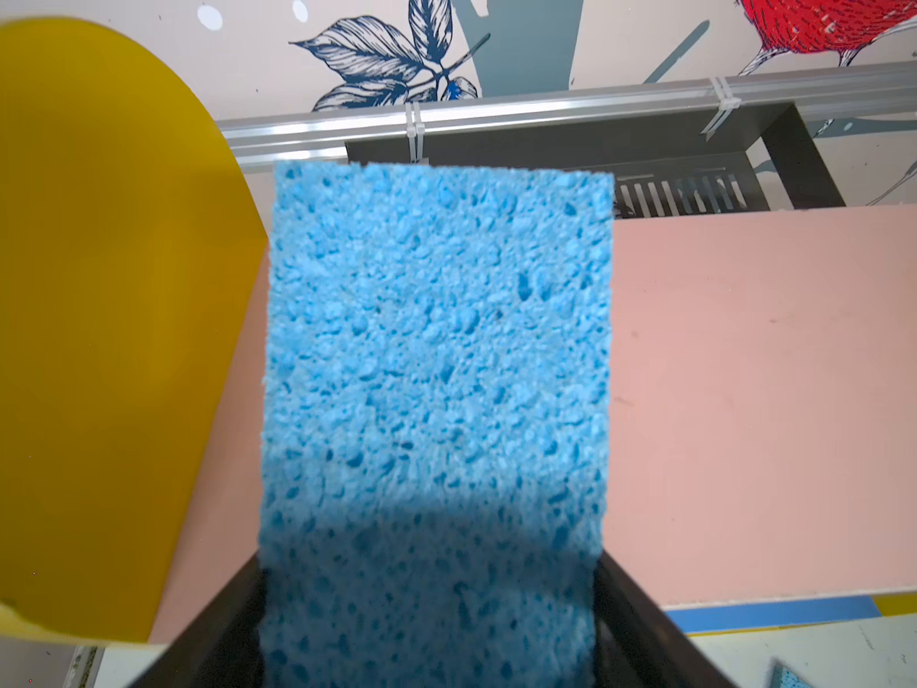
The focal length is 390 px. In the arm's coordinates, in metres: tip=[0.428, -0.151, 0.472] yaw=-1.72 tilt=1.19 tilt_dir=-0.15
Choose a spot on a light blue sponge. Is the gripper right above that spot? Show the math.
Light blue sponge: pixel (442, 294)
Spot straight below the gripper: (426, 555)
Gap right in the picture ≈ 0.004 m
Gap up in the picture ≈ 0.033 m
Picture right, in the arm's axes = (cos(yaw), sin(yaw)) = (cos(-1.72), sin(-1.72)) = (-0.149, -0.989)
Picture up, in the arm's axes = (-sin(yaw), cos(yaw)) = (0.989, -0.149)
Move = gap right × picture right + gap up × picture up = 0.004 × (-0.149, -0.989) + 0.033 × (0.989, -0.149) = (0.032, -0.009) m
Goal = tip + move = (0.428, -0.151) + (0.032, -0.009) = (0.460, -0.160) m
Length of the move = √(0.032² + (-0.009)²) = 0.033 m
Lined up (within 0.02 m)? 0.033 ≥ 0.02, so no
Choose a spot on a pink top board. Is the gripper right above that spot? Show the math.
Pink top board: pixel (793, 474)
Spot straight below the gripper: (426, 555)
Gap right in the picture ≈ 0.147 m
Gap up in the picture ≈ 0.038 m
Picture right, in the arm's axes = (cos(yaw), sin(yaw)) = (cos(-1.72), sin(-1.72)) = (-0.149, -0.989)
Picture up, in the arm's axes = (-sin(yaw), cos(yaw)) = (0.989, -0.149)
Move = gap right × picture right + gap up × picture up = 0.147 × (-0.149, -0.989) + 0.038 × (0.989, -0.149) = (0.016, -0.151) m
Goal = tip + move = (0.428, -0.151) + (0.016, -0.151) = (0.444, -0.302) m
Length of the move = √(0.016² + (-0.151)²) = 0.152 m
Lined up (within 0.02 m)? 0.152 ≥ 0.02, so no
